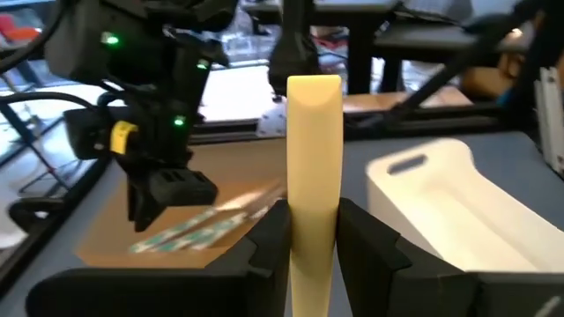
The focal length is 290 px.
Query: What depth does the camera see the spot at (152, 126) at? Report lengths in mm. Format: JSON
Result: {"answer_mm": 253}
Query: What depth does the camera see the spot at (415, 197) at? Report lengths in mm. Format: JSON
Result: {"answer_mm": 377}
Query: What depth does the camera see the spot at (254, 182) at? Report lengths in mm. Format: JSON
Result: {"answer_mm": 447}
